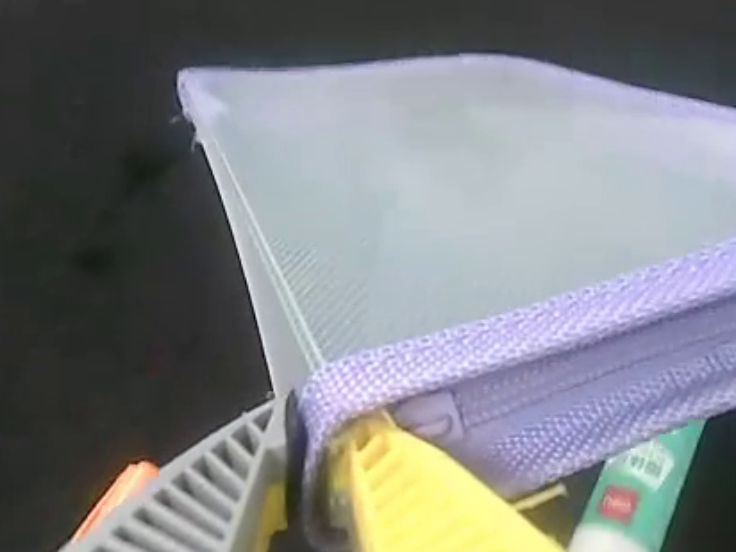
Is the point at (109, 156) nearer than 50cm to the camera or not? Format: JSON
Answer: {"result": true}
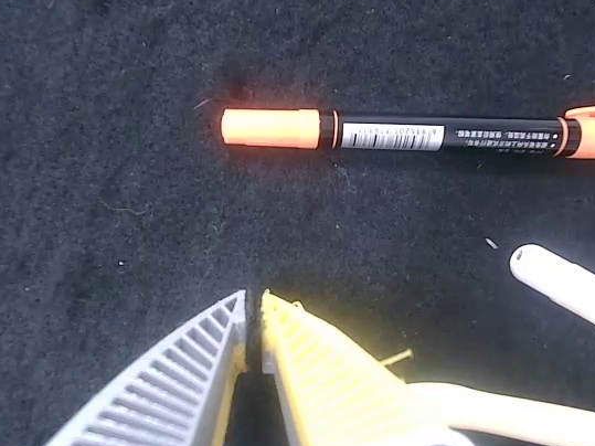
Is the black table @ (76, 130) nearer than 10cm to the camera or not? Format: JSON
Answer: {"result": false}
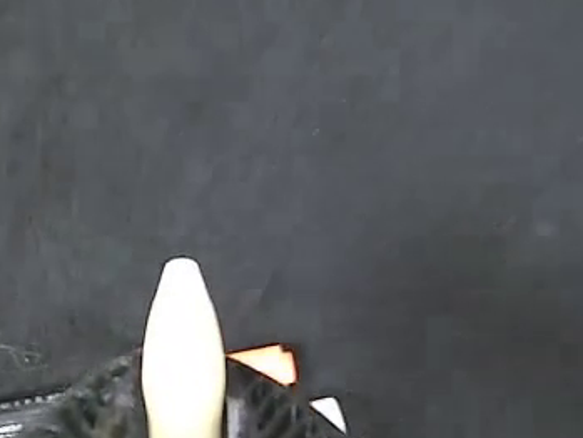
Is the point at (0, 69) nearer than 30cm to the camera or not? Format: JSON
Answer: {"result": true}
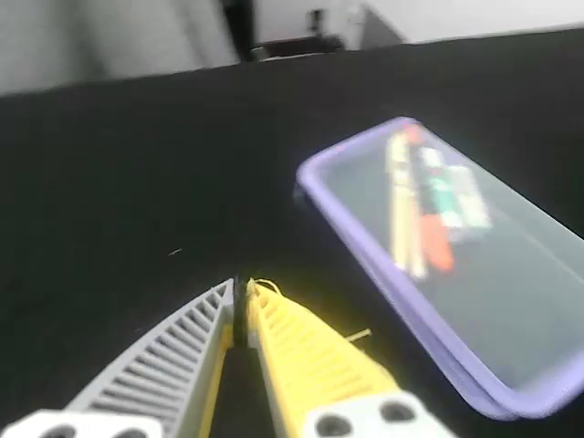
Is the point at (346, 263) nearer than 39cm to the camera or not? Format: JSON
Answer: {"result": true}
